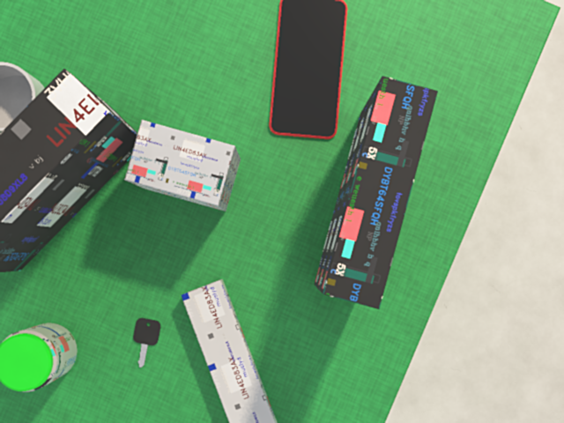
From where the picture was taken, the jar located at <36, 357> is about 115 cm away.
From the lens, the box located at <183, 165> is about 113 cm away.
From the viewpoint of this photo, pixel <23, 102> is 130 cm away.
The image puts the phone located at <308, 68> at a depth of 130 cm.
